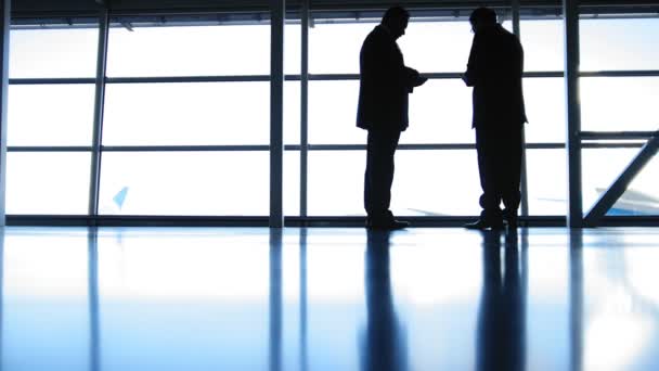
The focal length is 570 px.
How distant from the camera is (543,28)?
23.5 feet

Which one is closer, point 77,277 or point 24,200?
point 77,277

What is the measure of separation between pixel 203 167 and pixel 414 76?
4008mm

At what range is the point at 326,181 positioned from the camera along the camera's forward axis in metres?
6.69

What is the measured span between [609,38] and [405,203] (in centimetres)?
302

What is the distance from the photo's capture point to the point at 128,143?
6930 millimetres

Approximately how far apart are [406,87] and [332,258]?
2.17m

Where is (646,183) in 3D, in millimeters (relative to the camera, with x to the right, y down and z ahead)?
(2656, -14, 4746)

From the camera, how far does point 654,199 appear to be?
195 inches

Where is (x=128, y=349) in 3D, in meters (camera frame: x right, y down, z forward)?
(-0.14, 0.12, 0.41)

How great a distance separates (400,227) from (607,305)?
9.51 ft

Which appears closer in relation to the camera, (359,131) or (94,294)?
(94,294)

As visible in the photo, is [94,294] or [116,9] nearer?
[94,294]

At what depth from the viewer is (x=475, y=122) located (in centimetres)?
335

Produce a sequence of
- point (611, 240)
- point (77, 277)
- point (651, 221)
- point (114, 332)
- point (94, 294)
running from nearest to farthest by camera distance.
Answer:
point (114, 332) < point (94, 294) < point (77, 277) < point (611, 240) < point (651, 221)

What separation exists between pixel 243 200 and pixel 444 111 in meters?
2.68

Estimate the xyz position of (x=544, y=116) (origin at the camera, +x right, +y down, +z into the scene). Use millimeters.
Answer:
(2511, -803, 6613)

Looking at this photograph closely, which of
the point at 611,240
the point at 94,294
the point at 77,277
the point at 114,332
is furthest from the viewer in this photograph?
the point at 611,240

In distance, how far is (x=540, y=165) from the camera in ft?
21.4

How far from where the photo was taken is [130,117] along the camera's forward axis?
7031mm

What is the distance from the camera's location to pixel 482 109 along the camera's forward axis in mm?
3322

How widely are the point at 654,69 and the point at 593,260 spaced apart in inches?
237

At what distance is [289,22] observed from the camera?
720cm
